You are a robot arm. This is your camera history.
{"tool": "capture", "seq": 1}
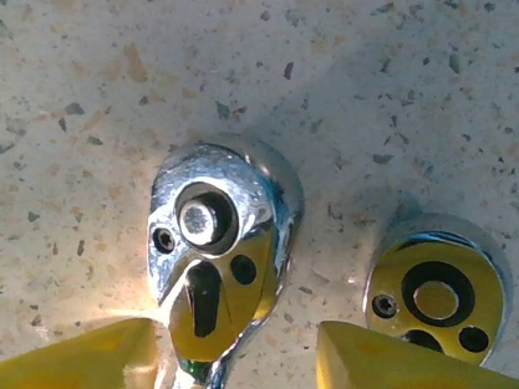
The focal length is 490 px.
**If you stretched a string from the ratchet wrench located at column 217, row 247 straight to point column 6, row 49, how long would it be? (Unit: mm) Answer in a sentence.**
A straight line from the ratchet wrench located at column 217, row 247 to point column 6, row 49 would be 54 mm long.

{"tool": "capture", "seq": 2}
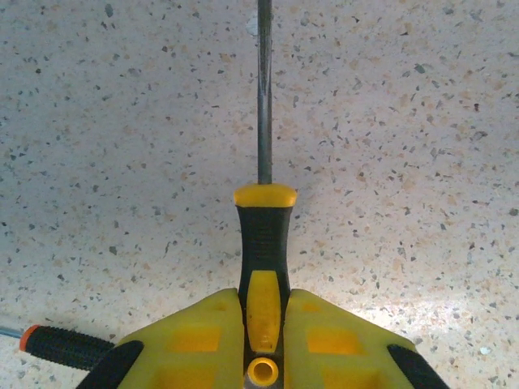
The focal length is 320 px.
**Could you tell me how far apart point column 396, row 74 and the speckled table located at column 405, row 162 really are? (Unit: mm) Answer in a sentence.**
In the real scene, point column 396, row 74 and the speckled table located at column 405, row 162 are separated by 38 mm, point to point.

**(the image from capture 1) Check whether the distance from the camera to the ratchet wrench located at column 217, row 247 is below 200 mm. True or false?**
True

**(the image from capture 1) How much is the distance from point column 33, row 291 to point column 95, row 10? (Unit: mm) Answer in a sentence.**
Point column 95, row 10 lies at a distance from point column 33, row 291 of about 58 mm.

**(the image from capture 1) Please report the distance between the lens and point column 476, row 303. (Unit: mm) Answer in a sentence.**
The camera sees point column 476, row 303 at a depth of 94 mm.

